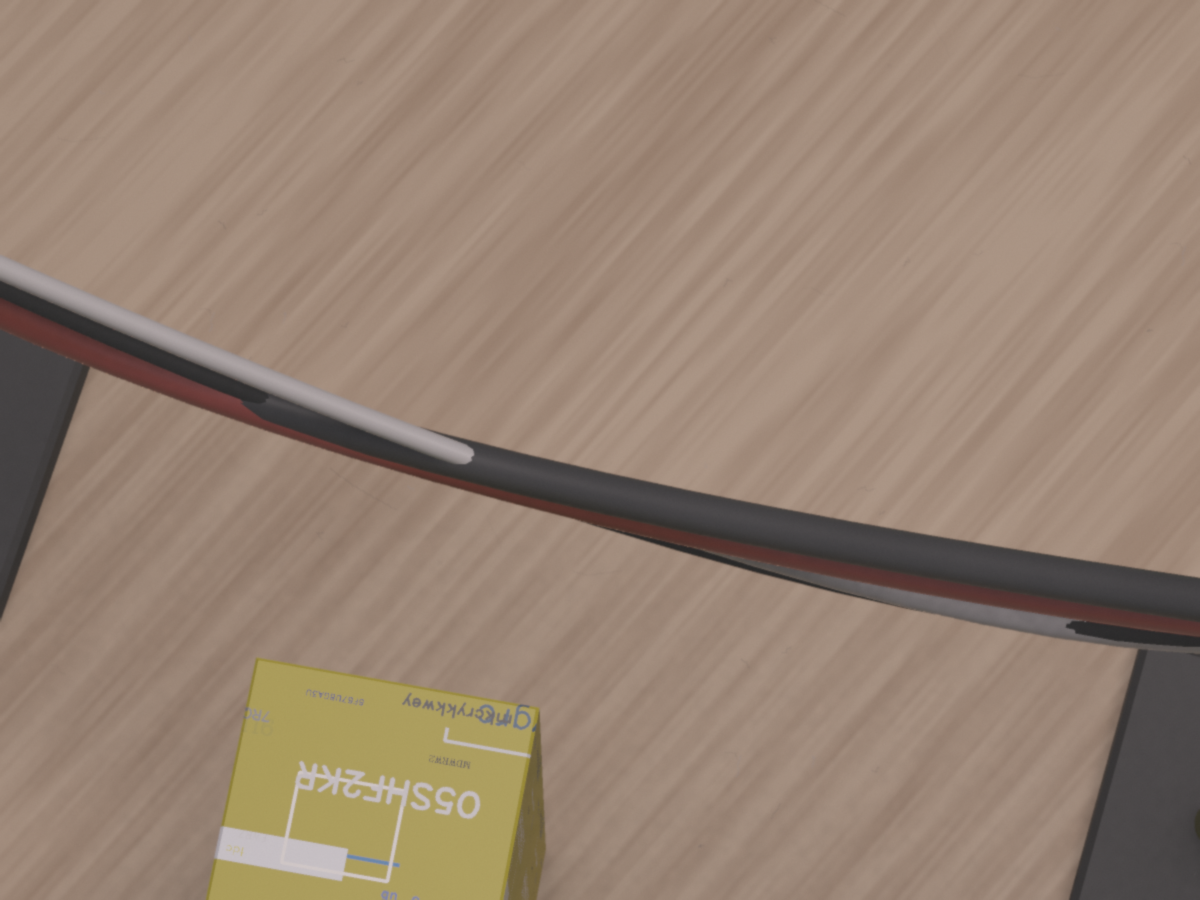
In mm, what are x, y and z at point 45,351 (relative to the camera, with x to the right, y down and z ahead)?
(-160, -28, 1222)

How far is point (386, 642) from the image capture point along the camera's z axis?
3.984 ft

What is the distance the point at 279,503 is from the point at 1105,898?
26.1 cm

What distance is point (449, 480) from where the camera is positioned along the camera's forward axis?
1.06m

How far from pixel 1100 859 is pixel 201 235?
319 millimetres

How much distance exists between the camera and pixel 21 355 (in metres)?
1.22

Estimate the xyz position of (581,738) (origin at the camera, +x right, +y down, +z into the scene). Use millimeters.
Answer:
(-5, 82, 1207)

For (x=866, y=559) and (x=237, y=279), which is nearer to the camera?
(x=866, y=559)

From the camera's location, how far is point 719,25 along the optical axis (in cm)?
126.7

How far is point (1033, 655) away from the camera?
1214 millimetres

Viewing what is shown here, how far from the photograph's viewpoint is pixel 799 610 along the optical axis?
1217 mm

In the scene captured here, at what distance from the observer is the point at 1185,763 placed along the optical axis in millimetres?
1190

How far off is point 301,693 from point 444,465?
0.07m

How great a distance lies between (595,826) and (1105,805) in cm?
14.3

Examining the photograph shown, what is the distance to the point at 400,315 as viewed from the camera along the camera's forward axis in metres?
1.24

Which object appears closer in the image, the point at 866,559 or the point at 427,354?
the point at 866,559

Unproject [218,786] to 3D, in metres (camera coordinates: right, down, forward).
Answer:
(-0.108, 0.095, 1.203)

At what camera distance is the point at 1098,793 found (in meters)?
1.20

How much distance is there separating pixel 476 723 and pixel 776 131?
0.30 metres

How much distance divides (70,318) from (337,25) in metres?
0.25
